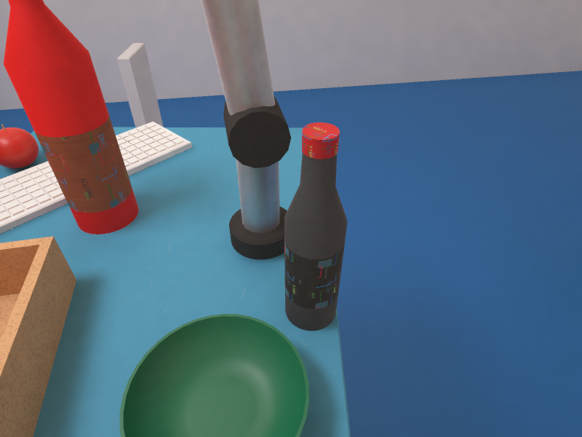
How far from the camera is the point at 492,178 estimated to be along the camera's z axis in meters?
2.287

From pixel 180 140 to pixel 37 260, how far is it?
14.88 inches

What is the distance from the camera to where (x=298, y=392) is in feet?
1.154

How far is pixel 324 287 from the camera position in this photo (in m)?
0.390

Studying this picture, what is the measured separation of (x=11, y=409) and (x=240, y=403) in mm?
192

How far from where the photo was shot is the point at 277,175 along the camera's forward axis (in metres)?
0.472

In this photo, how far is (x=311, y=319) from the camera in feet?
1.384

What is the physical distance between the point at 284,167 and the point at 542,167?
2.295 metres

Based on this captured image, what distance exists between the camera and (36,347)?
37.7cm

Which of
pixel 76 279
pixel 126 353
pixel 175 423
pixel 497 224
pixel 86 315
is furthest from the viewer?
pixel 497 224

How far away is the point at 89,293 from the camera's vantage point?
1.562 feet

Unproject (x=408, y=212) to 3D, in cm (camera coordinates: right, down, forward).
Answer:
(61.8, -3.3, 203.8)

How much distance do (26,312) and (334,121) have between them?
2662 millimetres

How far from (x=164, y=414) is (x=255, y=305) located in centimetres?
15.1

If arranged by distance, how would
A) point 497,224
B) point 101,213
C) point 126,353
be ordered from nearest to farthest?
point 126,353
point 101,213
point 497,224

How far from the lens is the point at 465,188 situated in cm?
220.6

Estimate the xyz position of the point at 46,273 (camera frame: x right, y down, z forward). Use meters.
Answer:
(-0.262, 0.059, 0.415)

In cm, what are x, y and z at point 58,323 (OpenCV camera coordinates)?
(-25.7, 11.5, 42.8)

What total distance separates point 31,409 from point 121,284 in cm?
16.3

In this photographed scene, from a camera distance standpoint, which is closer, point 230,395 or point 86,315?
point 230,395

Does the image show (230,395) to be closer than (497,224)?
Yes

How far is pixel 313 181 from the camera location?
0.324 m
